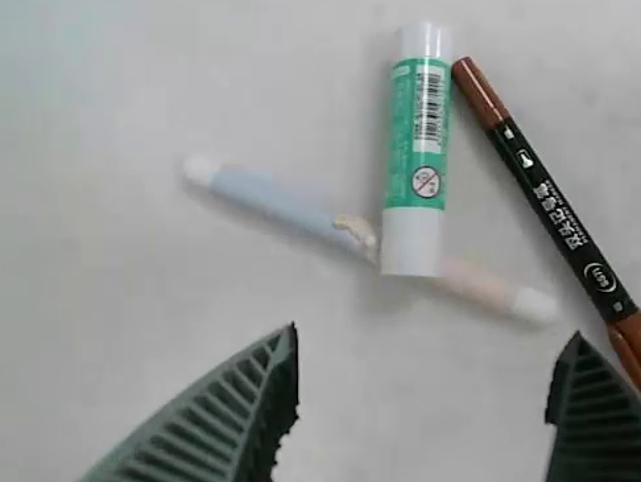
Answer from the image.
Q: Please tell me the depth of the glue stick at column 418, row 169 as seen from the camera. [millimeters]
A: 208
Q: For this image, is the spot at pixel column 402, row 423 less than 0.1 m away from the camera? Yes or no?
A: no
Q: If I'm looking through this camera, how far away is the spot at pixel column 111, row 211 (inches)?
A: 9.8
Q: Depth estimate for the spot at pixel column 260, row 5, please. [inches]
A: 8.9
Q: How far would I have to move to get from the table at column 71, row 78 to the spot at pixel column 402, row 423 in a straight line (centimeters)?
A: 19.2
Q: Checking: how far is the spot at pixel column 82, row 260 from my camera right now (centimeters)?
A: 25.4
